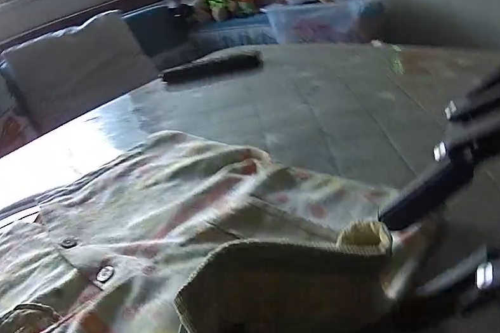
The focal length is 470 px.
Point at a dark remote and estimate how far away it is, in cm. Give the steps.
Position in the image: (212, 67)
Endpoints: (160, 77), (261, 57)
Apparent size = sqrt((261 - 160)^2 + (77 - 57)^2) = 103 px
Actual size ≈ 16.6 cm
Depth = focal length * actual size / apparent size = 470 * 16.6 / 103 = 75.7 cm
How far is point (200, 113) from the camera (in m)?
0.550
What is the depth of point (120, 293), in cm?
24.5
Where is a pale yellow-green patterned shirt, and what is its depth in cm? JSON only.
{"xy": [107, 232], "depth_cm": 35.4}
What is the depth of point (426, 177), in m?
0.211
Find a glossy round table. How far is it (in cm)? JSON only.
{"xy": [335, 99], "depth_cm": 48.1}
